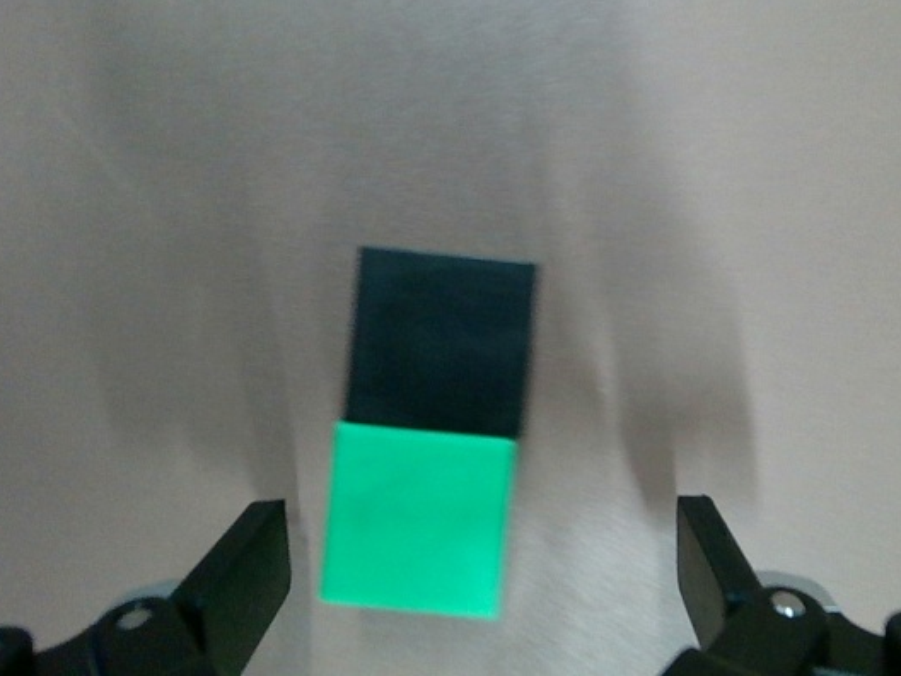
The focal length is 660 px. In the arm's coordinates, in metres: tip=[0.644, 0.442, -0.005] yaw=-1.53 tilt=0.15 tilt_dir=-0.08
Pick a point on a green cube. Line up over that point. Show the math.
Green cube: pixel (422, 497)
Going straight down, the gripper lands at: (482, 509)
Offset right in the picture ≈ -0.009 m
Offset up in the picture ≈ 0.015 m
Picture right, in the arm's axes = (cos(yaw), sin(yaw)) = (cos(-1.53), sin(-1.53)) = (0.041, -0.999)
Picture up, in the arm's axes = (-sin(yaw), cos(yaw)) = (0.999, 0.041)
Move = offset right × picture right + offset up × picture up = -0.009 × (0.041, -0.999) + 0.015 × (0.999, 0.041) = (0.015, 0.010) m
Target = tip + move = (0.644, 0.442) + (0.015, 0.010) = (0.659, 0.452) m
Length of the move = √(0.015² + 0.010²) = 0.018 m
Lined up already (within 0.02 m)? 0.018 < 0.02, so yes
